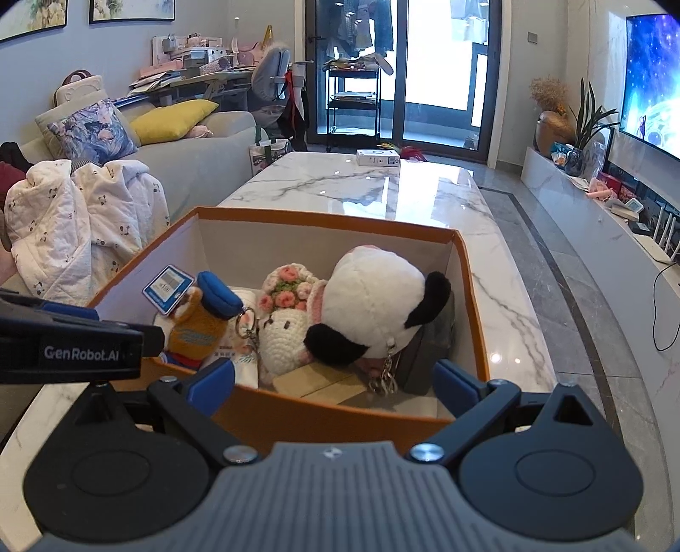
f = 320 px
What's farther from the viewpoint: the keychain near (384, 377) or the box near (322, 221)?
box

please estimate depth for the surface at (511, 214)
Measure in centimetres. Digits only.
165

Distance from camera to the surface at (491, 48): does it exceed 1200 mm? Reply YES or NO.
YES

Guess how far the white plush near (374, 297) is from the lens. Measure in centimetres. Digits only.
22

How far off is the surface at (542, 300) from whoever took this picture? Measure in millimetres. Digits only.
1030

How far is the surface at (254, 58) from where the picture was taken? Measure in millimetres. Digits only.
2136

